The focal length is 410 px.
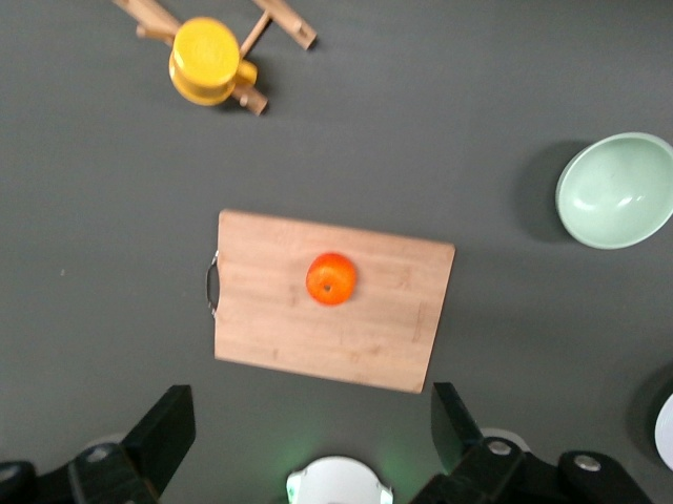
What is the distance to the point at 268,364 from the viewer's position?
0.64m

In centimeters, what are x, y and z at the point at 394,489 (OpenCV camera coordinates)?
(9.6, 40.8, 70.6)

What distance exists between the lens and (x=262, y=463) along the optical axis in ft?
2.35

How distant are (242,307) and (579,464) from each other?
557 millimetres

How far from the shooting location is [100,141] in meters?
0.57

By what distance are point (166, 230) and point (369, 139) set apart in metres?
0.33

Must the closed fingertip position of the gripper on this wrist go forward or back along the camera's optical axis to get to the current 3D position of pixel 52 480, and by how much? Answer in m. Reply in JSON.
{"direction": "back", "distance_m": 0.061}

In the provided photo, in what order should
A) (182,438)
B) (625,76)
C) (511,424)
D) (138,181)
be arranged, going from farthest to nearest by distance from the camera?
(511,424) > (138,181) > (625,76) > (182,438)

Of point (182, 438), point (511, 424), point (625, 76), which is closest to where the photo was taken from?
point (182, 438)

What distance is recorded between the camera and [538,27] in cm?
47.8

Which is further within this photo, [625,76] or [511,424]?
[511,424]

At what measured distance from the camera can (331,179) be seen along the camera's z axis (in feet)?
1.82

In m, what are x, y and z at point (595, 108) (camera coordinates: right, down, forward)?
(0.316, -0.182, 0.498)

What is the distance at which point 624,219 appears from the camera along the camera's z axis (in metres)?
0.51

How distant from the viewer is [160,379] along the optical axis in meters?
0.69

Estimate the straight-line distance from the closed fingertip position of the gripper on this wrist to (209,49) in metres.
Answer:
0.40

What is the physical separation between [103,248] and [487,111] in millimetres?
585

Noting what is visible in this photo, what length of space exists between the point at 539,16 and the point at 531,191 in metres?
0.21

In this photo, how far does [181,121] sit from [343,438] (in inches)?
21.81

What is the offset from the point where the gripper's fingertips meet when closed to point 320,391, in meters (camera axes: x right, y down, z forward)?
(-0.021, 0.156, 0.494)

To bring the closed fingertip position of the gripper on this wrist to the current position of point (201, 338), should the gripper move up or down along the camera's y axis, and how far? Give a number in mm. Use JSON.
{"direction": "down", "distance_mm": 70}

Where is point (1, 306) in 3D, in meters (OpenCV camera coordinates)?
(-0.562, 0.083, 0.672)

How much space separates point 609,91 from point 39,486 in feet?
2.02

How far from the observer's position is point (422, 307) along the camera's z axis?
584mm

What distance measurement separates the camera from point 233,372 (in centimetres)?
66.5

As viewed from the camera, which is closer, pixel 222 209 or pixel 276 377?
pixel 222 209
